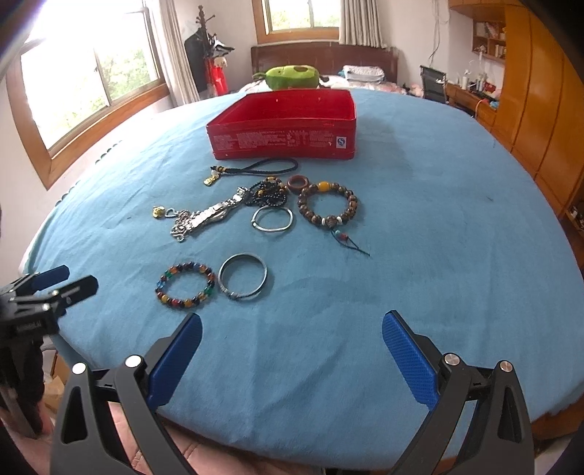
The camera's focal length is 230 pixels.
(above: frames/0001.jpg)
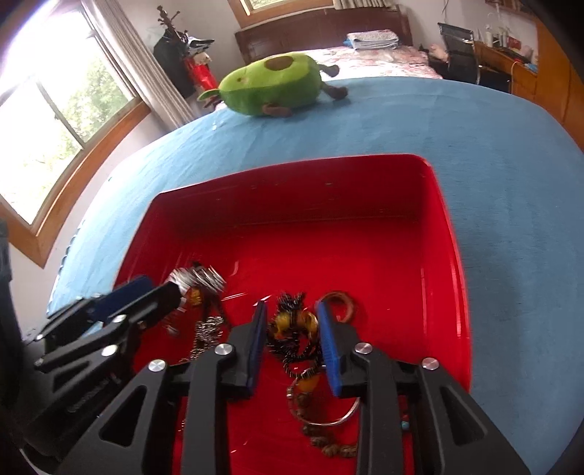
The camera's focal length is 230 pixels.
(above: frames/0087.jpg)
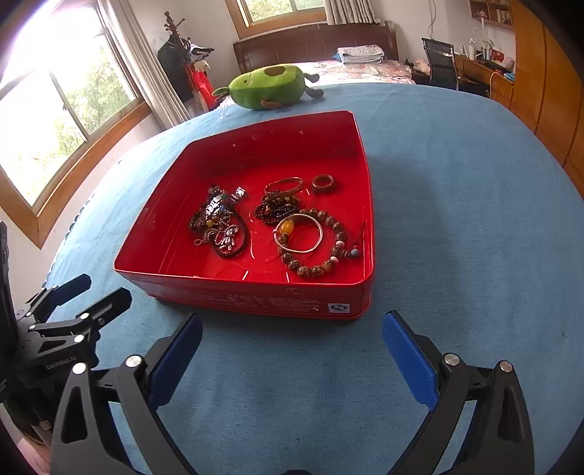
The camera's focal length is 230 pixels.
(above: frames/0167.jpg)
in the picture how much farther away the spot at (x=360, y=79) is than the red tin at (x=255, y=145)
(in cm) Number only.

107.5

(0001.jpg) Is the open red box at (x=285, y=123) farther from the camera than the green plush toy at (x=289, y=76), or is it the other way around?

green plush toy

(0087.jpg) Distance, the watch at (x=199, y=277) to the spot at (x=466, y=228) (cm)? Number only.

24.9

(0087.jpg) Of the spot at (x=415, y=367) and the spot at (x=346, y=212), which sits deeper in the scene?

spot at (x=346, y=212)

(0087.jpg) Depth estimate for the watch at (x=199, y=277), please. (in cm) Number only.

20.2

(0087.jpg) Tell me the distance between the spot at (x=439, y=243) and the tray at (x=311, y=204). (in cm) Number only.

10.5

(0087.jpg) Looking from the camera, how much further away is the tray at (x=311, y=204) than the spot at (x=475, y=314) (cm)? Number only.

6.4

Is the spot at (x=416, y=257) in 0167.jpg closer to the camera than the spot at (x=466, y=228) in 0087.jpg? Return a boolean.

false

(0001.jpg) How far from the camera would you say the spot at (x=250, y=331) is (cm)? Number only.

18.1

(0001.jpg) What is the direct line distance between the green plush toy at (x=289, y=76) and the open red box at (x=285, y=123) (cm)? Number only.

46.4

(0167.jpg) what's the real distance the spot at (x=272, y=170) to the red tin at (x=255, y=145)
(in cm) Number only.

4.6

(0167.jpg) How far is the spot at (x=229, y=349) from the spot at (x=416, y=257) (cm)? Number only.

19.0

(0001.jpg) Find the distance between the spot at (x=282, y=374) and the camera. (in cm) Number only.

15.6

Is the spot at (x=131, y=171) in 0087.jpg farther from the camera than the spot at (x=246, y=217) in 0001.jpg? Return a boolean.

true

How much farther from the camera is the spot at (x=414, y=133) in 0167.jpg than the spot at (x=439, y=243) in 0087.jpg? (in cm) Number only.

17.4

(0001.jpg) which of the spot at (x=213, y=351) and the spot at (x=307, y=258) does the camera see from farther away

spot at (x=307, y=258)

